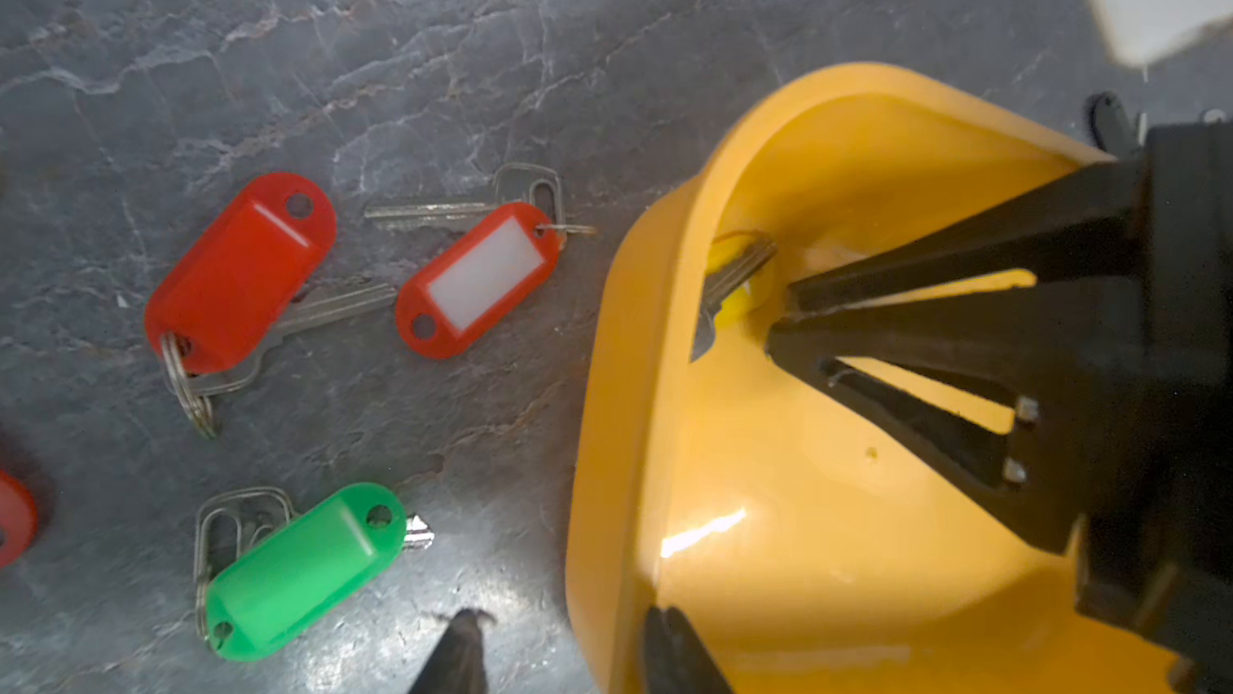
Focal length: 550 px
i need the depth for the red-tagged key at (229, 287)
12.4 cm.
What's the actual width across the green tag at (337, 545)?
2.2 cm.
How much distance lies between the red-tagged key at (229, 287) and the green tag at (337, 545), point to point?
6.2 cm.
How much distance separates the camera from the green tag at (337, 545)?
13.2 cm.
